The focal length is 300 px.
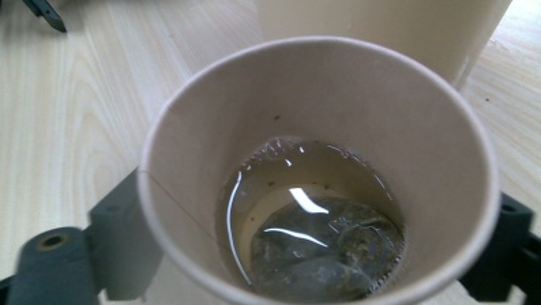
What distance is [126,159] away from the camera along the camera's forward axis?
171mm

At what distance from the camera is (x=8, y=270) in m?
0.132

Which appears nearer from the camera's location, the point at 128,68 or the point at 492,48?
the point at 492,48

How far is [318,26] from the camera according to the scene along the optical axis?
0.150 metres

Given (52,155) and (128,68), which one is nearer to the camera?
(52,155)

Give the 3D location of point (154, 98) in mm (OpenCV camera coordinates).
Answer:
(-80, -37, 203)

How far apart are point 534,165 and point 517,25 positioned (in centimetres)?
12.7

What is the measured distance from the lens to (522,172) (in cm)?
14.4

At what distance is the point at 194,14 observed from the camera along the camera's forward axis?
0.270m

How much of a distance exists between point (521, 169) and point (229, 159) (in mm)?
144

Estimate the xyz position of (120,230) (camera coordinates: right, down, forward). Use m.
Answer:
(-0.033, 0.017, 0.064)

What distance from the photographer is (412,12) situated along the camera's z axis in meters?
0.124

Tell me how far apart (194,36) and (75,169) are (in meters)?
0.141

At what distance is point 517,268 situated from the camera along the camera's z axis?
6.3 centimetres

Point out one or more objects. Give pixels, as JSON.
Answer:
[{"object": "cup", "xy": [202, 123]}, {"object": "dark tea bag", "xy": [331, 248]}]

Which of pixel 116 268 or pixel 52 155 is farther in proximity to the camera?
pixel 52 155

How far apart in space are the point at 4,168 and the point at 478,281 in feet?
0.776

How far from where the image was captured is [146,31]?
0.259m
